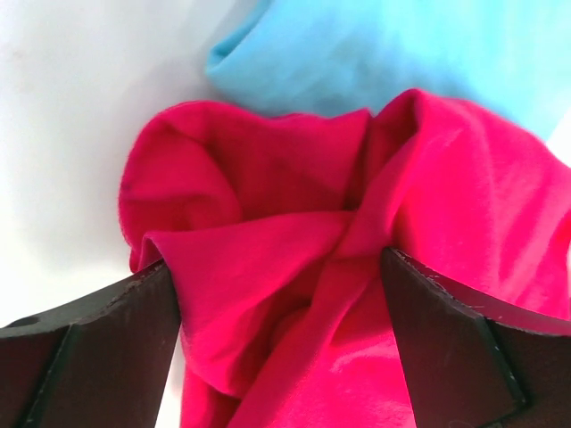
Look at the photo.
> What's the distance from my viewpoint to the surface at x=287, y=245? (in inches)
The depth is 4.9 inches.
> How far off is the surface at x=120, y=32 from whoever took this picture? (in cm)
12.5 centimeters or so.
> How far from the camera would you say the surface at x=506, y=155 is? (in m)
That's 0.155 meters.
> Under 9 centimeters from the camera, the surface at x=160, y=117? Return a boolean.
false
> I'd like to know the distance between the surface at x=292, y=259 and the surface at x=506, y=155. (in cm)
Roughly 10.9 centimeters.
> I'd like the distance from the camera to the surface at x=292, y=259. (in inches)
Depth: 4.9 inches.
